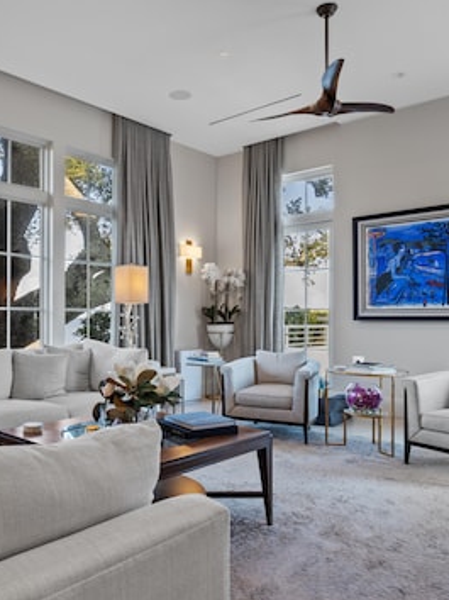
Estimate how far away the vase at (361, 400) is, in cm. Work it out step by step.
Endpoints: (344, 398), (383, 398)
Real span ≈ 30.9 cm
Apparent span = 383 - 344 = 39 px
Focal length ≈ 540 px
Distance from the camera = focal length * real span / apparent span = 540 * 30.9 / 39 = 427.8 cm
